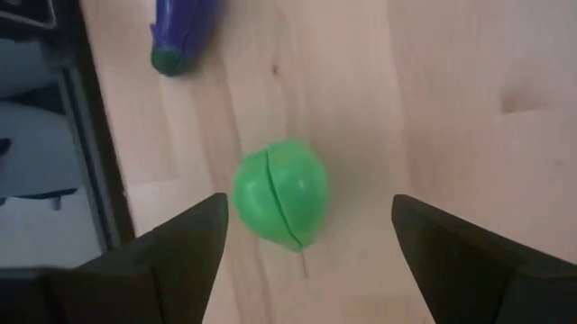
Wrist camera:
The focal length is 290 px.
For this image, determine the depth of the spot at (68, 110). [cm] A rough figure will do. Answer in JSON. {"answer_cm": 22}
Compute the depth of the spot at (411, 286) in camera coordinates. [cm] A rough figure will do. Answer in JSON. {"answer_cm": 18}
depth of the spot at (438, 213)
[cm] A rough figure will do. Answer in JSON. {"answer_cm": 9}
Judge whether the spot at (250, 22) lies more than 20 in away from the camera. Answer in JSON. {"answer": false}
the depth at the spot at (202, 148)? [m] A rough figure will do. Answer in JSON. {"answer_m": 0.20}
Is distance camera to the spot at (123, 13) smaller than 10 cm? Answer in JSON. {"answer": false}
